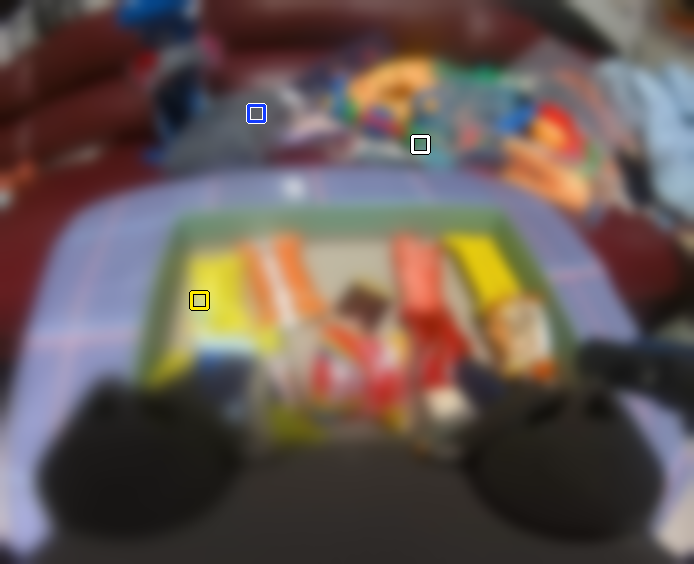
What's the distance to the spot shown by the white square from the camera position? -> 687 mm
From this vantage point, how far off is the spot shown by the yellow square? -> 276 mm
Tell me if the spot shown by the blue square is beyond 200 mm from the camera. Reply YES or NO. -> YES
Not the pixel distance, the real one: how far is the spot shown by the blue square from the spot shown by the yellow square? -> 370 mm
